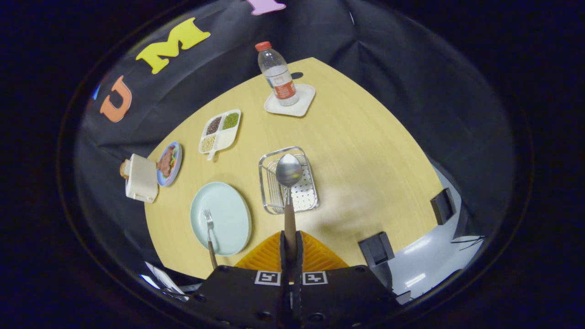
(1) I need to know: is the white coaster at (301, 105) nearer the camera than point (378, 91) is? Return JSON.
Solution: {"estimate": true}
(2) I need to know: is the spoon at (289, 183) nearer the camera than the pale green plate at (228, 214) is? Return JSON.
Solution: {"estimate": true}
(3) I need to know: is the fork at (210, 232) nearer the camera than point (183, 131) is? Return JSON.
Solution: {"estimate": true}
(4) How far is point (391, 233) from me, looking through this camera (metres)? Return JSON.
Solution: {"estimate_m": 0.204}
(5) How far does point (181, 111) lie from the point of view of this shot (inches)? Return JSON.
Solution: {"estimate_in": 22.5}
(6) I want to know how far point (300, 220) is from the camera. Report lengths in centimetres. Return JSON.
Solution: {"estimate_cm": 26.2}
